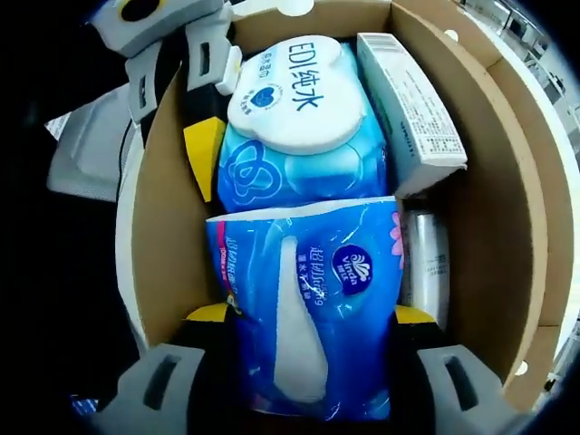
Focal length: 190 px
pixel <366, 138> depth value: 8.0 cm.
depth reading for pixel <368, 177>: 8.2 cm.
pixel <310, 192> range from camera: 8.7 cm.
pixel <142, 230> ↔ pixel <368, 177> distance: 10.4 cm.
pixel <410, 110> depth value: 6.8 cm.
